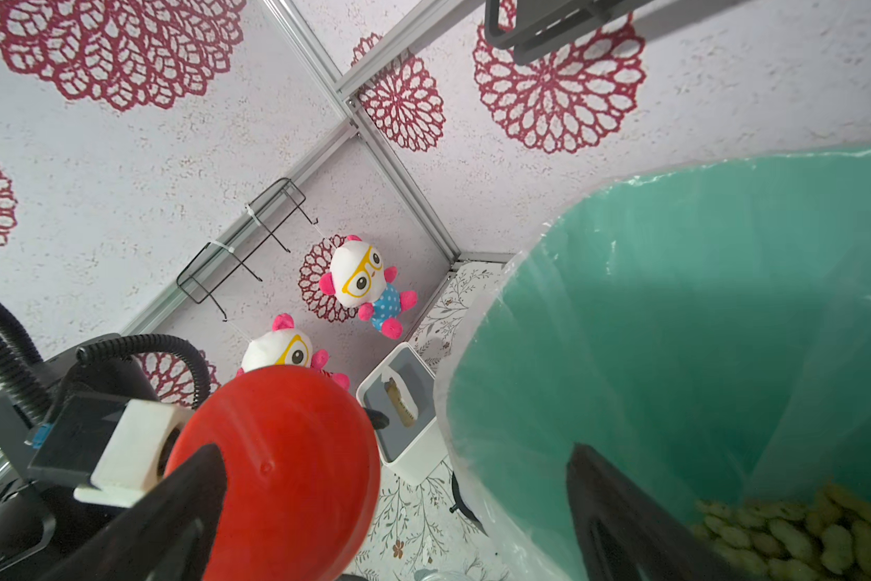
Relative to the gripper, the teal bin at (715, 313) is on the right.
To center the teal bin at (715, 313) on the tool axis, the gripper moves 0.22 m to the right and 0.05 m down.
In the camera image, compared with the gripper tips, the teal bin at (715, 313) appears higher.
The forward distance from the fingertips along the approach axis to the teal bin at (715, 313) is 0.14 m.
